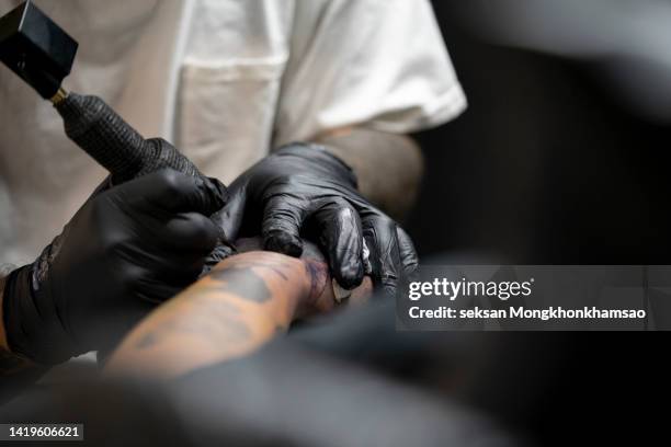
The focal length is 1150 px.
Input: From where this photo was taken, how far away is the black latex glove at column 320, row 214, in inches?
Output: 29.5 inches
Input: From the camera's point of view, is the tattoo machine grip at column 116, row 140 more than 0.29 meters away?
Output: yes
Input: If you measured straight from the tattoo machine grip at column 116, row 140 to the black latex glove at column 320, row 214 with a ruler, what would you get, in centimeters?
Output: 15.2 centimeters
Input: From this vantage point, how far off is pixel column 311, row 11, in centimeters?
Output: 100.7 centimeters
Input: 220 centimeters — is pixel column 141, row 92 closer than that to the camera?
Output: yes
